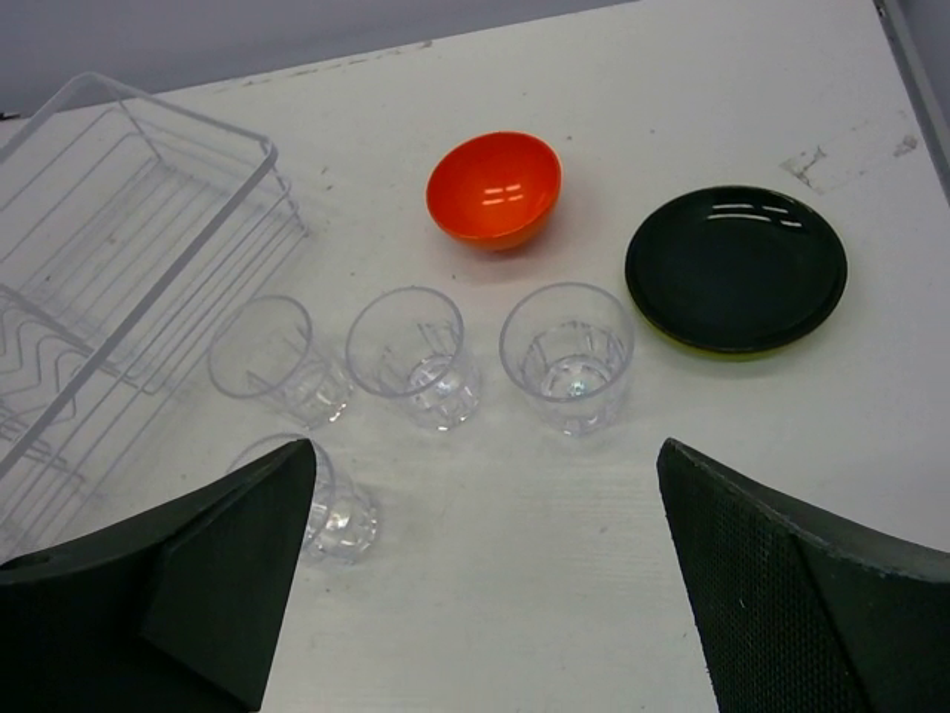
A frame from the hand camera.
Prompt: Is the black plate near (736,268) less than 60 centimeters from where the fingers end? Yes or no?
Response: Yes

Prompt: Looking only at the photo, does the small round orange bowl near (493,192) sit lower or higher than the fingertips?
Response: Higher

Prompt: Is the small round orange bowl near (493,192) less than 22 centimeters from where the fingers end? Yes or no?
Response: No

